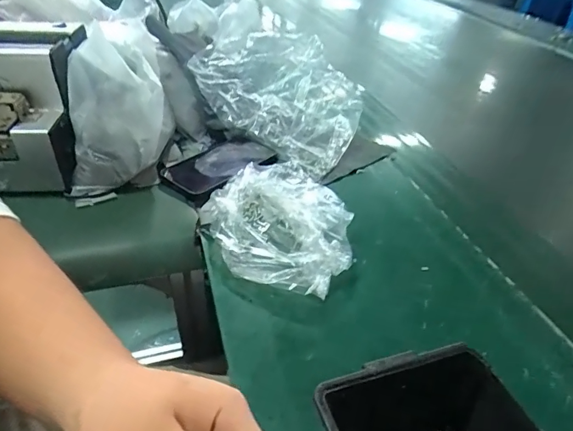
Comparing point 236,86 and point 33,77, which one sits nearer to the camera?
point 33,77

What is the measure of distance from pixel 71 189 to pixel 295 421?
0.365 meters

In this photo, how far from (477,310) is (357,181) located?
0.244 meters

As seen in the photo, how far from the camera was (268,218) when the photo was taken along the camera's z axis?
0.478 metres

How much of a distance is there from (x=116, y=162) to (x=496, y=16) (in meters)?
1.546

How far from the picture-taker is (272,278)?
39.9 cm

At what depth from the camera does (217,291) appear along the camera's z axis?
401 mm

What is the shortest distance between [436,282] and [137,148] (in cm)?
36.3

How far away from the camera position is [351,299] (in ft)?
1.311

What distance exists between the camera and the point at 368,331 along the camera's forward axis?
361 millimetres

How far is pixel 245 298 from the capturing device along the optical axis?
0.394 metres

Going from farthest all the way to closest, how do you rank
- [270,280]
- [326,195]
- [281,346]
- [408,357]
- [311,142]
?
[311,142] → [326,195] → [270,280] → [281,346] → [408,357]

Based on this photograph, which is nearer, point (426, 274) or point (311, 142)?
point (426, 274)

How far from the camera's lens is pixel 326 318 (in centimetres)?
37.5

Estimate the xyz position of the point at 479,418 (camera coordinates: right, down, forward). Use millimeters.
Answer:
(128, 135, 282)

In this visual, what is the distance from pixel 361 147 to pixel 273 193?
0.215 meters

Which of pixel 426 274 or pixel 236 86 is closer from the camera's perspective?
pixel 426 274

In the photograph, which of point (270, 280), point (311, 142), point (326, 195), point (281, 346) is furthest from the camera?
point (311, 142)

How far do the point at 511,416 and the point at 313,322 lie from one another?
0.520 ft

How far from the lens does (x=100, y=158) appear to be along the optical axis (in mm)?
476

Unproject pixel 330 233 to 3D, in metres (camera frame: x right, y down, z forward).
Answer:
(0.045, 0.019, 0.438)

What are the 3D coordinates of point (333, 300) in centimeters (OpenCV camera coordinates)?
(4.4, 7.9, 39.5)

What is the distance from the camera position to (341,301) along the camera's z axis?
0.395 meters
